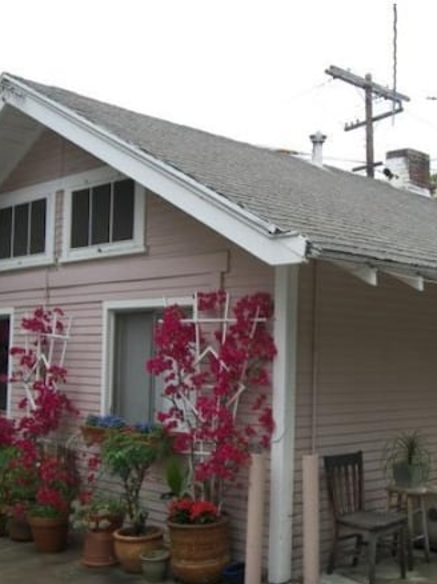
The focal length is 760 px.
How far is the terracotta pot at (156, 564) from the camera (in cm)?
603.1
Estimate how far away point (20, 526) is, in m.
7.367
